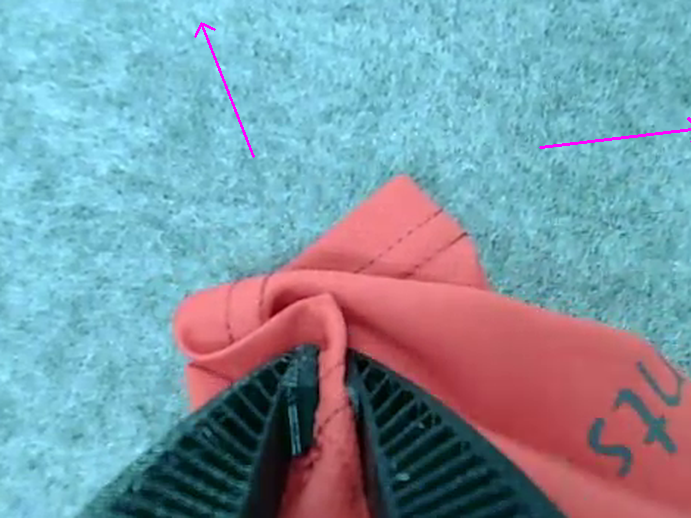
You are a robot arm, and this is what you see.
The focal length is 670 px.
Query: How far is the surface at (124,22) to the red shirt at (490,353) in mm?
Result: 99 millimetres.
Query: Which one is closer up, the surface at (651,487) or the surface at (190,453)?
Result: The surface at (190,453).
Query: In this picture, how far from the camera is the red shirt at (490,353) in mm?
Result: 133 millimetres.
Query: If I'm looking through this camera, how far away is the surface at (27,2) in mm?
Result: 132 millimetres.
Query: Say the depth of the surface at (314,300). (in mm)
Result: 128 millimetres.
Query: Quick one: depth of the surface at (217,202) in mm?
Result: 137 millimetres.
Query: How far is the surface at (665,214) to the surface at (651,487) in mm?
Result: 60 millimetres.
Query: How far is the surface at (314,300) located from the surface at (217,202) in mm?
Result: 30 millimetres.
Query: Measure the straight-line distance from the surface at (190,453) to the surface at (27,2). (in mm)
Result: 95 millimetres.
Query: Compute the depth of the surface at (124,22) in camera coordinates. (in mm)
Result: 135 millimetres.
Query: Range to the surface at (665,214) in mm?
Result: 152 millimetres.
